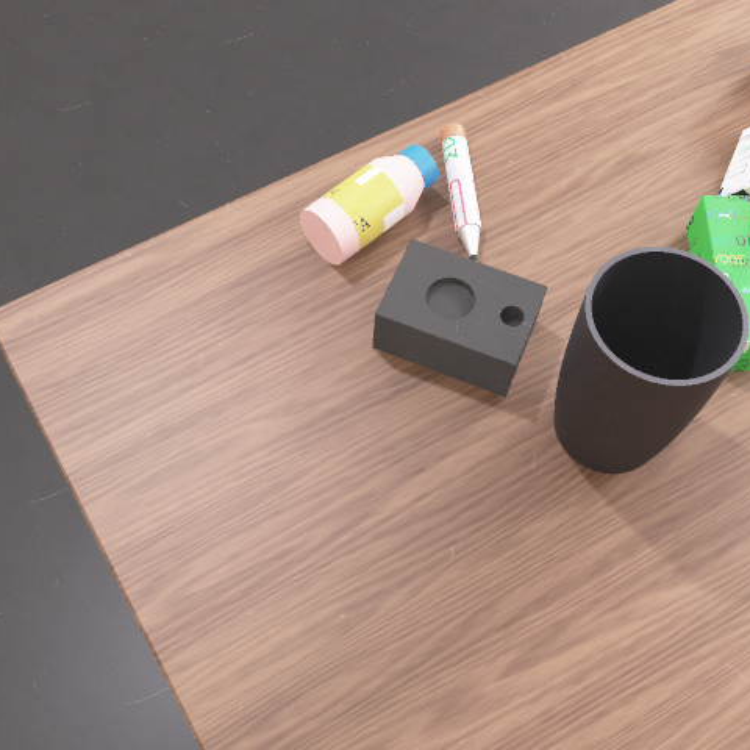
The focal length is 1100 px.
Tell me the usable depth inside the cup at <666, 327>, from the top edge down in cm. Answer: 12.5
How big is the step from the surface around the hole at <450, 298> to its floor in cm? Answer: 0.6
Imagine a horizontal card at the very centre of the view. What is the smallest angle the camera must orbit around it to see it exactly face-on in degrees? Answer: 28
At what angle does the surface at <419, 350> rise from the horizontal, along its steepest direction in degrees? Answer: 90
